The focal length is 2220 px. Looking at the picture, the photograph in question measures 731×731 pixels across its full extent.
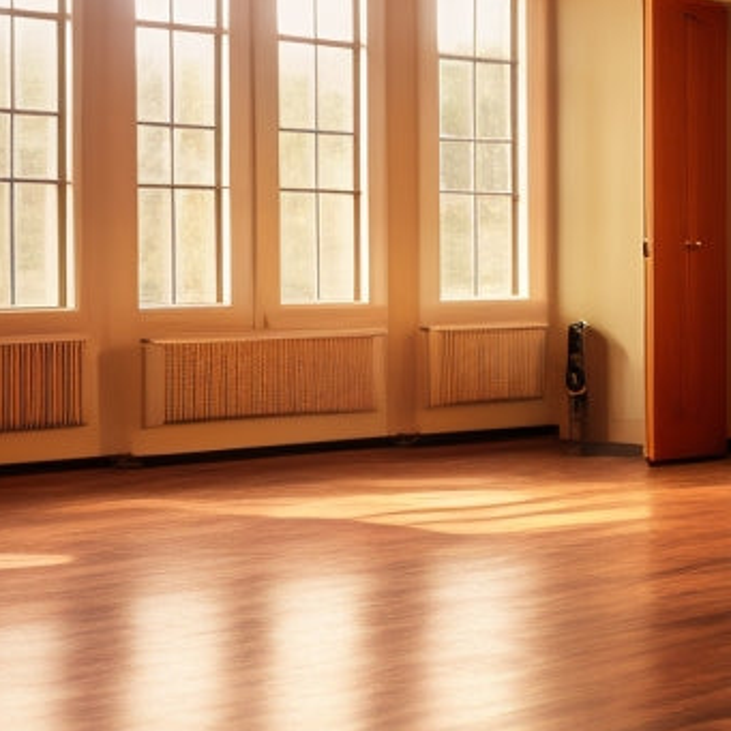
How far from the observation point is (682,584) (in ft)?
23.4

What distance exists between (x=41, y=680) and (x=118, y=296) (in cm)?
584

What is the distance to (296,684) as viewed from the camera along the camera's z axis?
5359 millimetres

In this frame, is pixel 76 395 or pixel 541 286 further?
pixel 541 286

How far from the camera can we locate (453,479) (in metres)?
10.7

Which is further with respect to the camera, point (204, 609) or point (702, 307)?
point (702, 307)

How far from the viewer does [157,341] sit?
11151 millimetres

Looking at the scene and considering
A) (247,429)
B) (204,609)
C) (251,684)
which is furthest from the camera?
(247,429)

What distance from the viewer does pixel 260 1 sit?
1174 cm

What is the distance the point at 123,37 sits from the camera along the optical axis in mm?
11071

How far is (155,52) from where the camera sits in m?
11.3

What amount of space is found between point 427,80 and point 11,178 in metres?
2.82

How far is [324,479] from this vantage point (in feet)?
35.1

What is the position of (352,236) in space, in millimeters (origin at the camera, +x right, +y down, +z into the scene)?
(-72, -716, 12337)

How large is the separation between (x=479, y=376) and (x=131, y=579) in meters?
5.73

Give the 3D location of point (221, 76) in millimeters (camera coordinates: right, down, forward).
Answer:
(-754, -1519, 11593)

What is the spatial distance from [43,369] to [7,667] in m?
5.20

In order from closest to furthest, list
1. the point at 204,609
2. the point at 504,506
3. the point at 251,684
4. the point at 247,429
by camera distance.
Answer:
the point at 251,684 → the point at 204,609 → the point at 504,506 → the point at 247,429

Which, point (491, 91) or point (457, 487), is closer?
point (457, 487)

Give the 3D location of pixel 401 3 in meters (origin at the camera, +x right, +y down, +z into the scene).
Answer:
(0.20, -2.02, 12.37)

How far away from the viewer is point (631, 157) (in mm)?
12557

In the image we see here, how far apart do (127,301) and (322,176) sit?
156 cm

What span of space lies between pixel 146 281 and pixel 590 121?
2954mm
